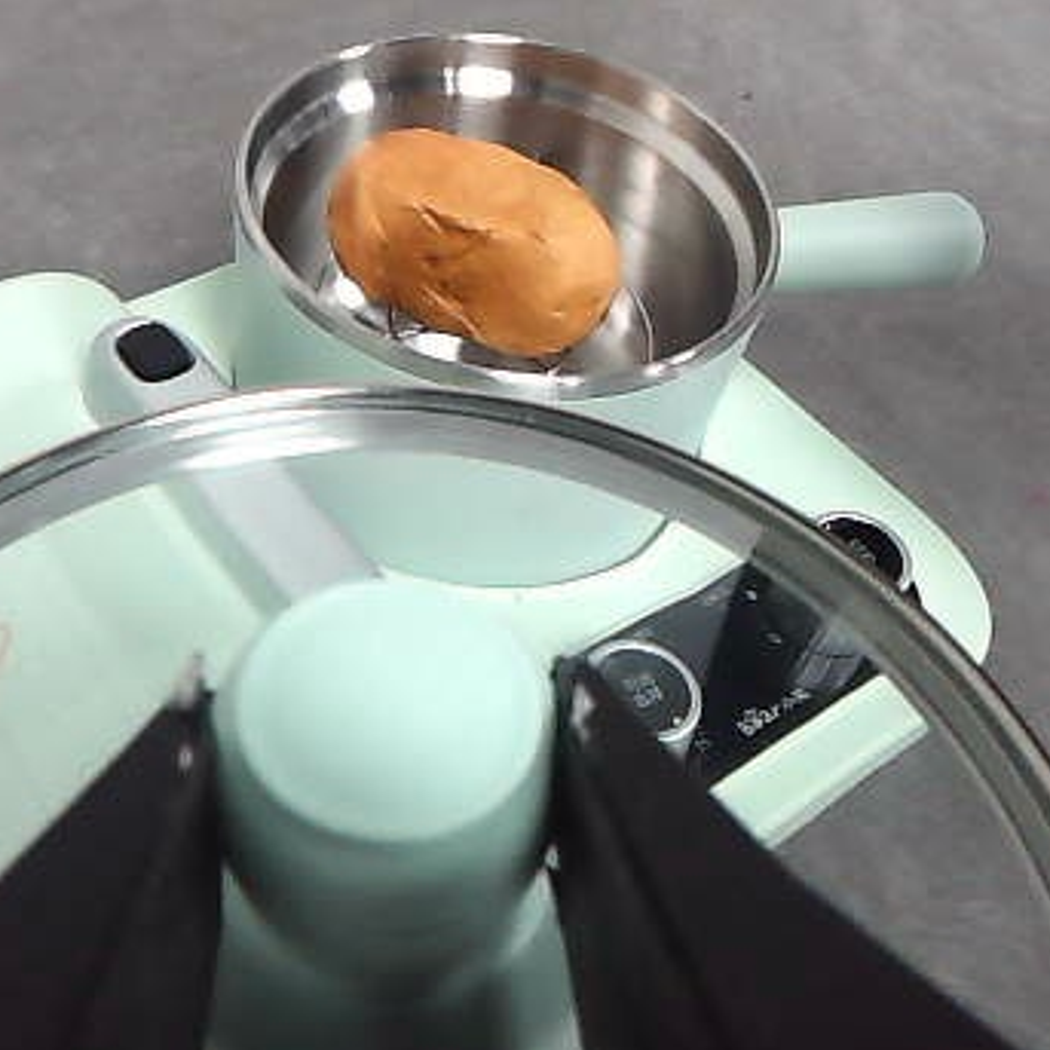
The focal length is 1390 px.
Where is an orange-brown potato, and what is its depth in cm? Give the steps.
Pixel: (472, 237)
Edges: (335, 178), (611, 303)
Span in the image = sqrt((611 - 335)^2 + (303 - 178)^2) = 303 px
Actual span ≈ 9.0 cm
Depth = focal length * actual span / span in the image = 1390 * 9.0 / 303 = 41.3 cm
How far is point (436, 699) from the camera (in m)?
0.11
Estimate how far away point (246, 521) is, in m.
0.35
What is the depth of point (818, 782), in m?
0.37
